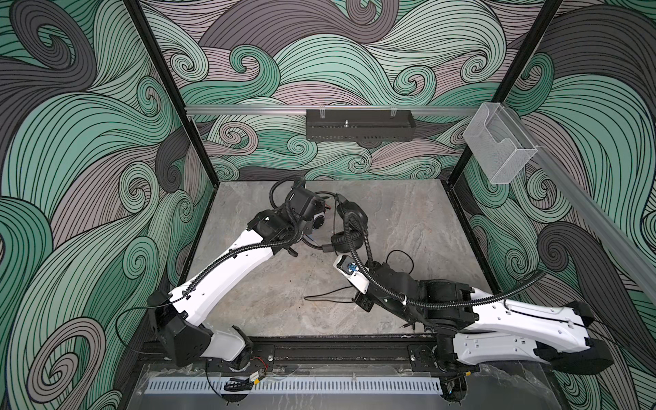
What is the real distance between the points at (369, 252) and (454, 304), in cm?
18.1
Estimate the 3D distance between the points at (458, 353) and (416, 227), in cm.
53.4
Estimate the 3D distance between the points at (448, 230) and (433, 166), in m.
0.34
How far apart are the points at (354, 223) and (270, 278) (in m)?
0.41
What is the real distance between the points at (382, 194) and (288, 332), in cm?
72.7
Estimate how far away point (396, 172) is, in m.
1.26
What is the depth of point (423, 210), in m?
1.14
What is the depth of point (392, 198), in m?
1.19
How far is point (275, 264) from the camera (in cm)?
95.3
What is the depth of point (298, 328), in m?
0.81
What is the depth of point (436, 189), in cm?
122.7
